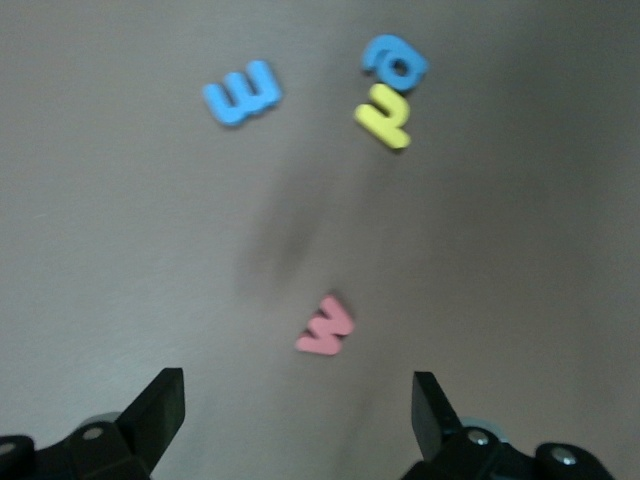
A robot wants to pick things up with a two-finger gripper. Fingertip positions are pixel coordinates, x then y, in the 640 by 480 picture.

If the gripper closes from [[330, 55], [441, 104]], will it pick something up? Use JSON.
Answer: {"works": true}

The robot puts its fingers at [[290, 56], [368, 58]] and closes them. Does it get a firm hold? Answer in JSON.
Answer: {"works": false, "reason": "finger_hits_object"}

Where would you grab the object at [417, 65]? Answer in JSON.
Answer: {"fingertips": [[342, 149], [431, 29]]}

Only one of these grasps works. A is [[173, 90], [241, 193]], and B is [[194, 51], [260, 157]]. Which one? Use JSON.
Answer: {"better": "B", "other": "misses"}

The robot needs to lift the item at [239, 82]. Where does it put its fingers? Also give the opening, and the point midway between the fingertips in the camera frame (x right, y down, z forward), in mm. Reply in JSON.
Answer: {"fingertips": [[222, 57], [264, 132]], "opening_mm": 47, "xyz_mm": [-45, -84, 218]}

